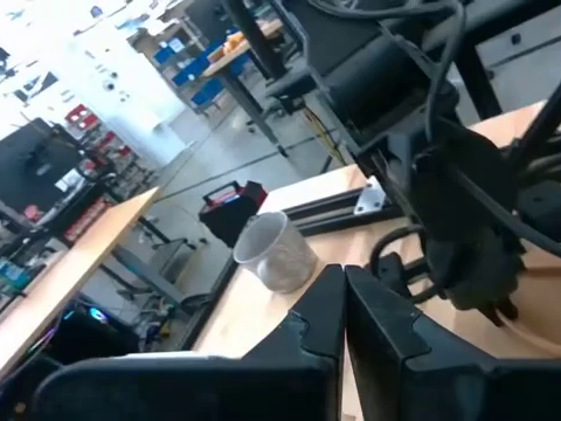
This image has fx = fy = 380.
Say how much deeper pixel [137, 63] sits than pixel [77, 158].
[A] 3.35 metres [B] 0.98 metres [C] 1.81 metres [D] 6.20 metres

[C]

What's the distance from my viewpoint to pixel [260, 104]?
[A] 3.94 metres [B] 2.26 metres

[A]

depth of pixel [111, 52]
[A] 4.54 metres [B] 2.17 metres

[A]

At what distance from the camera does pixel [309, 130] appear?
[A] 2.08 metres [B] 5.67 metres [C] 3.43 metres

[C]

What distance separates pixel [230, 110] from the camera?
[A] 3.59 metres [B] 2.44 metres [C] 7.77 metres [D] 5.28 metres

[D]

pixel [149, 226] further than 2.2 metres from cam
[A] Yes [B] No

[A]

